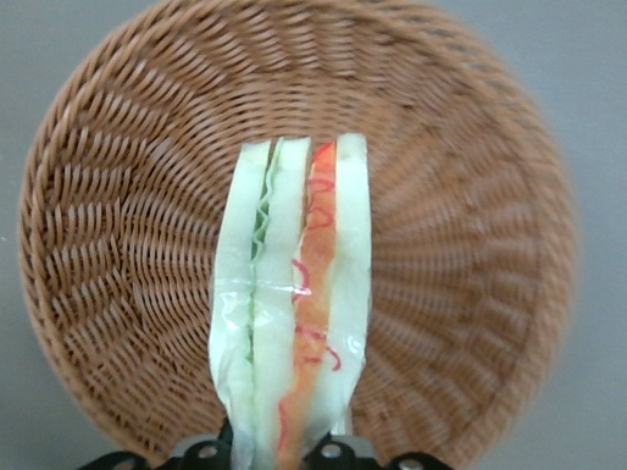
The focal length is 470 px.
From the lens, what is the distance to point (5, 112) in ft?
0.976

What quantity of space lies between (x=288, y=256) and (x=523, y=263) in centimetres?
15.7

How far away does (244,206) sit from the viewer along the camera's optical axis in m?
0.155

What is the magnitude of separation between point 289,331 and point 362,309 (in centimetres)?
2.3

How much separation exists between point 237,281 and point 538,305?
0.565ft

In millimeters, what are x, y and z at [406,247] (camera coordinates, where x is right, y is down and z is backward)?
(55, 7, -277)

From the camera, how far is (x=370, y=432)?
29.2 cm

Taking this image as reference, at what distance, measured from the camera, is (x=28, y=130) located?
0.298 meters

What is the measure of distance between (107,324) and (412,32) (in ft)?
0.777

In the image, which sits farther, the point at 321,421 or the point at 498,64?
the point at 498,64

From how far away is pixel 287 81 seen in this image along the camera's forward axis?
268mm

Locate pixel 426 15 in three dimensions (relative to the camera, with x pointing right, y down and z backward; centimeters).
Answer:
(5.0, -9.8, -21.6)

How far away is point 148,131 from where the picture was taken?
27.5cm

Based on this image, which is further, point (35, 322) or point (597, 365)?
point (597, 365)

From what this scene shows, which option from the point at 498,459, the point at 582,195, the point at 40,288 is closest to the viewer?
the point at 40,288

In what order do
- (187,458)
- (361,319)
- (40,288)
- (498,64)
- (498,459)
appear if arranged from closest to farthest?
(187,458) → (361,319) → (498,64) → (40,288) → (498,459)

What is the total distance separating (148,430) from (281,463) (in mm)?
198

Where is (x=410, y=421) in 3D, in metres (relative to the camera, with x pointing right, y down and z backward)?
(0.060, 0.115, -0.284)

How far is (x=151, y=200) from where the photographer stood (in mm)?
286

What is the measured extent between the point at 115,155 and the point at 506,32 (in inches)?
9.04

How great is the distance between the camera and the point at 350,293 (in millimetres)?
140

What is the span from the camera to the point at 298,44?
0.250 m

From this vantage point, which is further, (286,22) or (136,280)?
(136,280)
